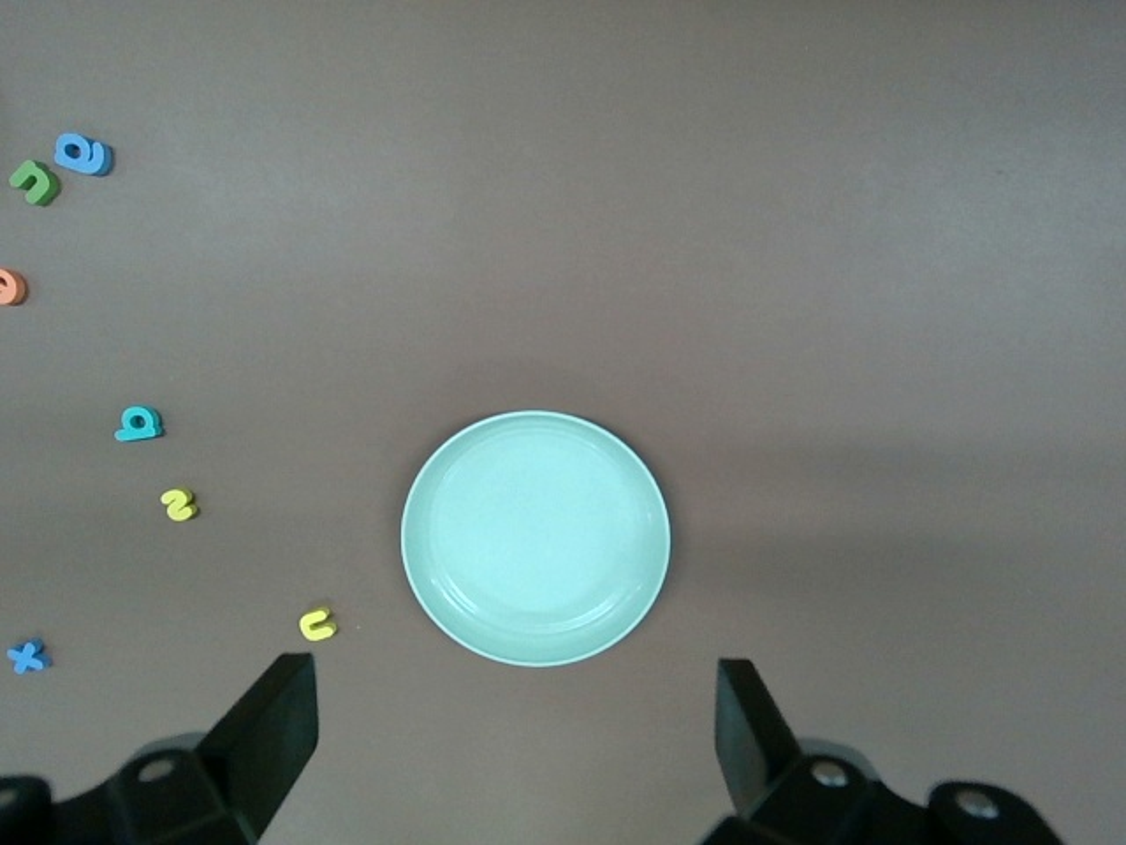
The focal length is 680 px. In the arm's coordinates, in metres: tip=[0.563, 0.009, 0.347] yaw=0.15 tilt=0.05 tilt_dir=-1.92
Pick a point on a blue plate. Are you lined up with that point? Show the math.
Blue plate: at (533, 518)
Going straight down, the gripper lands at: (559, 432)
Offset right in the image ≈ -0.021 m
Offset up in the image ≈ -0.069 m
Image right, in the arm's axes = (cos(yaw), sin(yaw)) = (cos(0.15), sin(0.15)) = (0.989, 0.149)
Image up, in the arm's axes = (-sin(yaw), cos(yaw)) = (-0.149, 0.989)
Move = offset right · image right + offset up · image up = -0.021 · (0.989, 0.149) + (-0.069) · (-0.149, 0.989) = (-0.010, -0.071) m
Target = tip + move = (0.563, 0.009) + (-0.010, -0.071) = (0.553, -0.062) m
Distance to move = √((-0.010)² + (-0.071)²) = 0.072 m
Lined up (within 0.02 m)? 0.072 ≥ 0.02, so no
